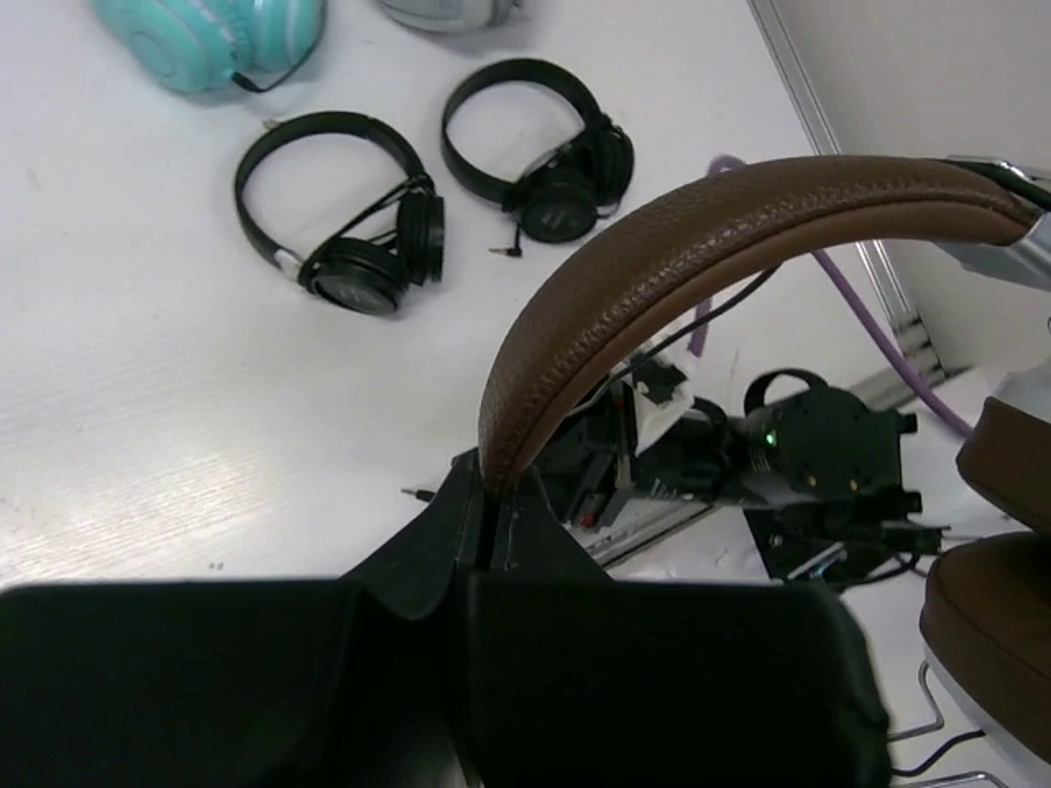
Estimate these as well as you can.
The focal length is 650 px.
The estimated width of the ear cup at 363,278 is 6.1 cm.
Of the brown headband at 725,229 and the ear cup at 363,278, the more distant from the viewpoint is the ear cup.
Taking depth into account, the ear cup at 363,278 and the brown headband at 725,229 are 37.7 cm apart.
